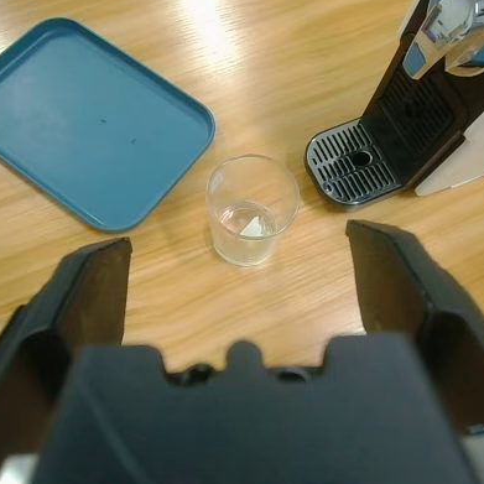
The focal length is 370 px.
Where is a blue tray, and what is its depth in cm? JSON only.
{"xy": [64, 107], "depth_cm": 38.4}
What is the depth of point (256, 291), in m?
0.342
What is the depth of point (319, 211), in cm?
36.7
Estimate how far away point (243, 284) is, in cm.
34.4
